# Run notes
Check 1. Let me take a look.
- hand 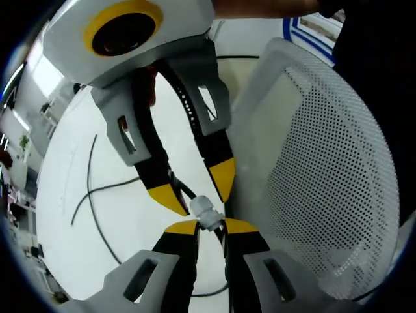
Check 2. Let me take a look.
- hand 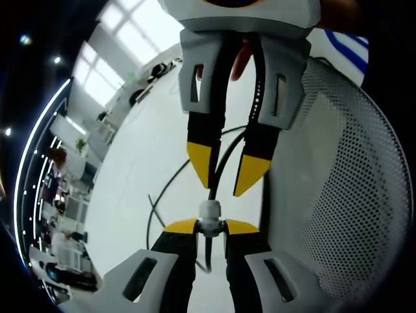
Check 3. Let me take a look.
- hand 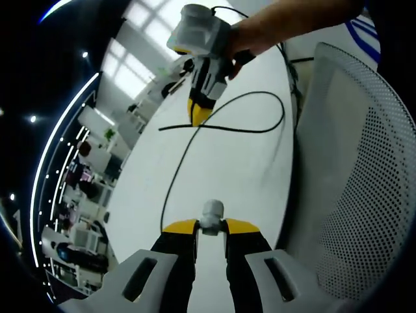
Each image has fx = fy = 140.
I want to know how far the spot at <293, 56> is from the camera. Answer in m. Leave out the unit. 1.424
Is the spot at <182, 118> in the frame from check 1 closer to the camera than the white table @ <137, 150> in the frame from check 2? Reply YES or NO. YES
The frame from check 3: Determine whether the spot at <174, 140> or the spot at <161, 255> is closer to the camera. spot at <161, 255>
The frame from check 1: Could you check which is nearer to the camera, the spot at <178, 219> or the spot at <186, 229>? spot at <186, 229>
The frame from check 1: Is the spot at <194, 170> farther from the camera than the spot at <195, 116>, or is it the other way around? spot at <194, 170>
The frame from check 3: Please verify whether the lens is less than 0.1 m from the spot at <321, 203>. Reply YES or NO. NO
